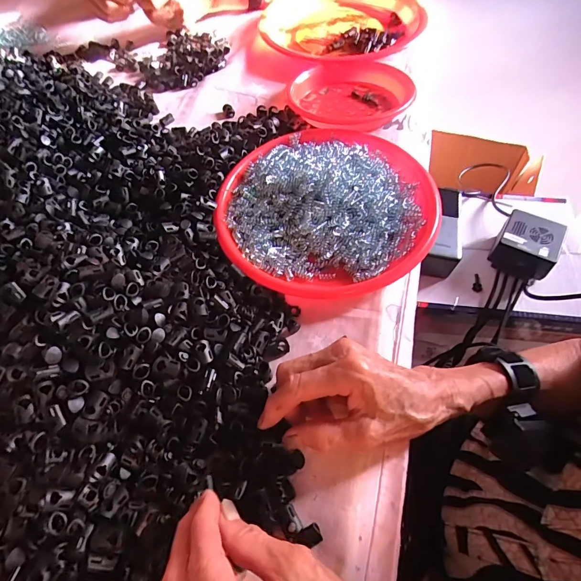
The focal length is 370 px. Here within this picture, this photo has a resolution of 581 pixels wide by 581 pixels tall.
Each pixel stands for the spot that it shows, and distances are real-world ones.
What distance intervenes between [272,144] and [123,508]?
38.7 cm

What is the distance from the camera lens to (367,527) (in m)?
0.267

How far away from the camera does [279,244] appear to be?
37.4 centimetres

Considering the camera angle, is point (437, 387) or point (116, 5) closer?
point (437, 387)

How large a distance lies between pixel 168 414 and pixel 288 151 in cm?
31.4

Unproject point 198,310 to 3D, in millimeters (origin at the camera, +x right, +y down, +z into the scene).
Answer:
(-79, 17, 319)

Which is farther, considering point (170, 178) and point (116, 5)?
point (116, 5)

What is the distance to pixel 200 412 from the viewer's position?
0.288 meters

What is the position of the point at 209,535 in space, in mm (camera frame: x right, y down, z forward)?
(-44, 133, 201)

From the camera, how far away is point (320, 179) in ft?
1.248

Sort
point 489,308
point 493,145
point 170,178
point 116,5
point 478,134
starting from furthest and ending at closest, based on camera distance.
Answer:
point 478,134 > point 493,145 > point 116,5 > point 489,308 > point 170,178

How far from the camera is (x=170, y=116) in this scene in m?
0.511

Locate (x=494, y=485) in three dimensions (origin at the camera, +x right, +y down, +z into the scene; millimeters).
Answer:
(192, 184, 350)

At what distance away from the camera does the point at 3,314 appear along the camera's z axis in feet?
1.029

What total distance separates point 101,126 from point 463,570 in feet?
2.070

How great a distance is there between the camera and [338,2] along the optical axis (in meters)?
0.682

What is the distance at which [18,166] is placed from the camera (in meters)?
0.408

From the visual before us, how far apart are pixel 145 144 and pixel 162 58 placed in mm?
245

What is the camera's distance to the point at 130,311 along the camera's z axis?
1.000 ft

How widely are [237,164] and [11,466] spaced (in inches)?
13.70

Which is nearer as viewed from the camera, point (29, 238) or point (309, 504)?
point (309, 504)

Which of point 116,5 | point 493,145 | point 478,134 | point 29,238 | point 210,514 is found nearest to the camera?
point 210,514

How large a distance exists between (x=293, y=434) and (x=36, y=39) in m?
0.832
